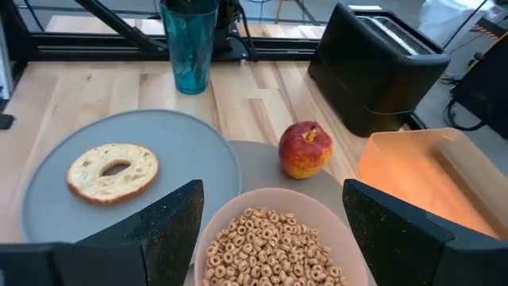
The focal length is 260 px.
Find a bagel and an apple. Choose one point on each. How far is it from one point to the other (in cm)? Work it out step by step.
Bagel: at (103, 189), depth ≈ 31.9 cm
Apple: at (305, 144), depth ≈ 34.7 cm
Difference across the image ≈ 26.4 cm
Depth difference = 34.7 - 31.9 = 2.8 cm
Total distance = √(difference across the image² + depth difference²) = √(26.4² + 2.8²) = 26.5 cm
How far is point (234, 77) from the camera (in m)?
0.549
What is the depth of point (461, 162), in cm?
43.2
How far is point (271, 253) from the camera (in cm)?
28.0
